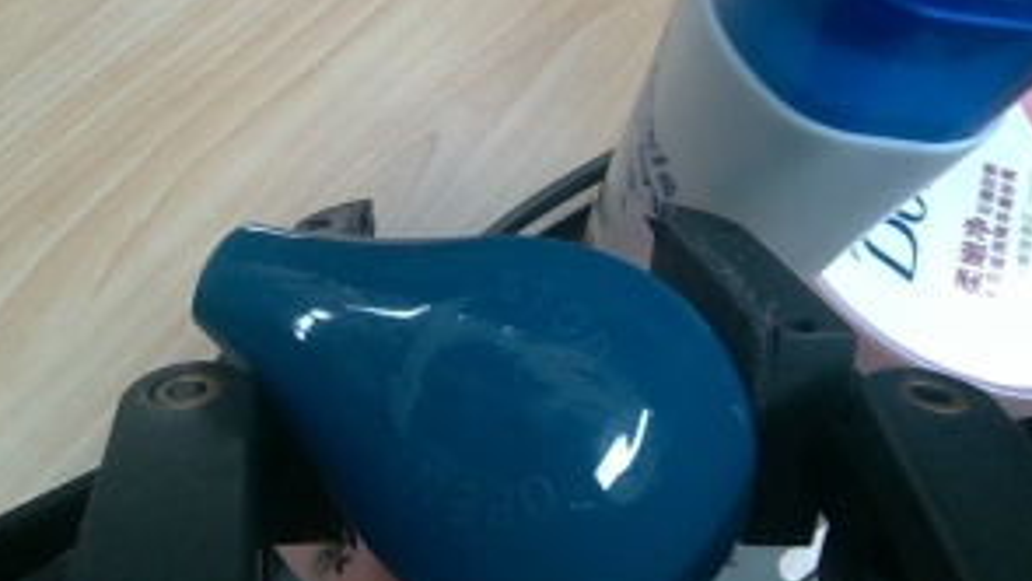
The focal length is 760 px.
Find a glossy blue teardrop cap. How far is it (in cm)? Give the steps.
Pixel: (502, 390)
Opposite edges: (340, 509), (650, 275)
Size in pixels = √((650 − 340)² + (509 − 275)²) = 388 px
Actual size ≈ 4.0 cm
Depth = focal length × actual size / size in pixels = 760 × 4.0 / 388 = 7.8 cm
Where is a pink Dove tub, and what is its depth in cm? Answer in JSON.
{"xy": [1012, 285], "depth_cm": 15.1}
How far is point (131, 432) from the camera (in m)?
0.07
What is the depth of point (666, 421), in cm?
7.1
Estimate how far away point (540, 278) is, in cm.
7.9
